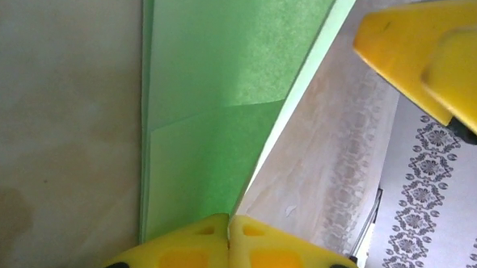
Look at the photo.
- Is the paper at x=232, y=23 still farther away than 3 centimeters along the line the tool tip is pointing?
[A] Yes [B] No
- [B]
- How far must the end effector travel sideways and vertically to aim directly at the paper at x=232, y=23?
[A] right 0.1 centimeters / down 5.7 centimeters [B] right 0.1 centimeters / up 5.7 centimeters
- [B]
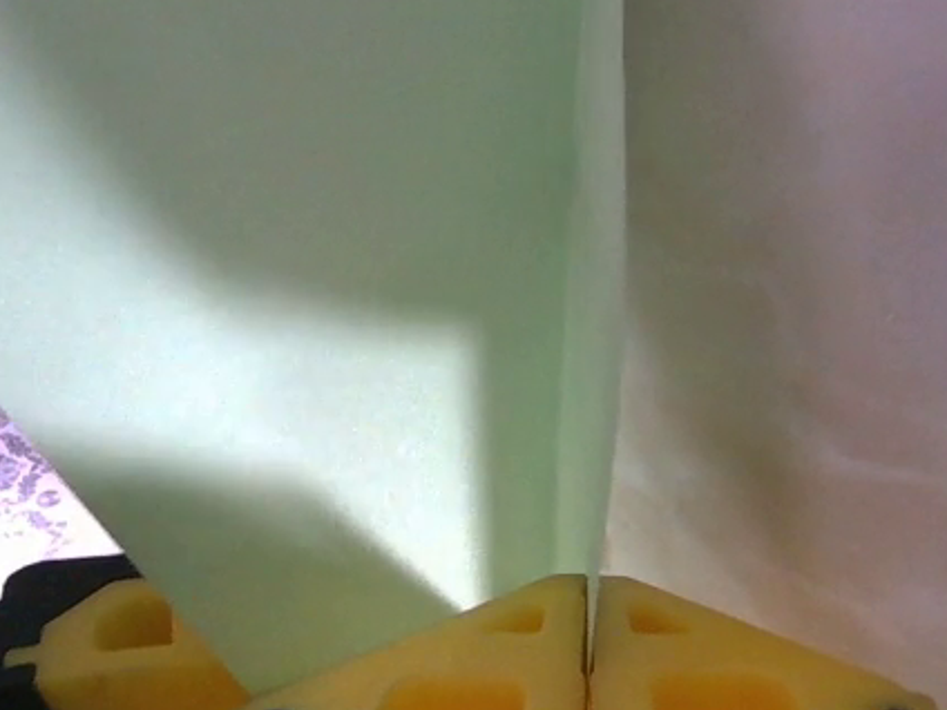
- Is the green sheet at x=318, y=146 still farther away than 4 centimeters along the line the tool tip is pointing?
[A] No [B] Yes
- [A]
- How far must the end effector travel sideways and vertically to aim directly at the green sheet at x=318, y=146?
[A] right 2.7 centimeters / up 4.7 centimeters [B] right 2.7 centimeters / down 4.7 centimeters [C] left 2.7 centimeters / up 4.7 centimeters [D] left 2.7 centimeters / down 4.7 centimeters
- [C]
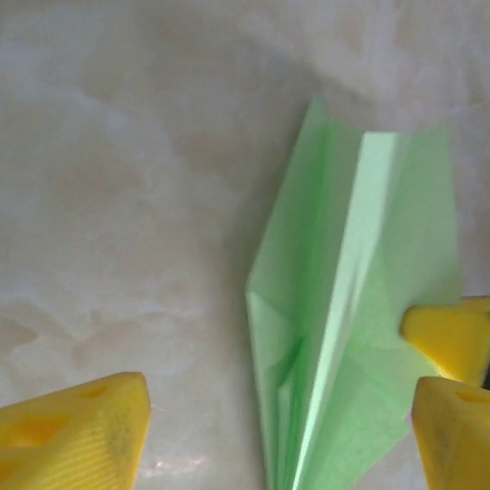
- Is the paper plane at x=346, y=306 still farther away than 11 centimeters along the line the tool tip is pointing?
[A] No [B] Yes
- [A]
